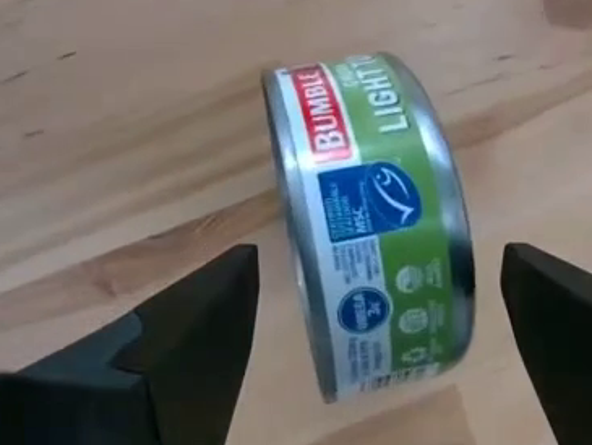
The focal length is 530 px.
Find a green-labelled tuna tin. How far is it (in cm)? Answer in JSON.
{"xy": [370, 187], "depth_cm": 10.2}
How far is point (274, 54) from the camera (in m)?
0.17
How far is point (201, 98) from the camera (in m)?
0.17
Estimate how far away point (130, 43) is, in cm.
16.8
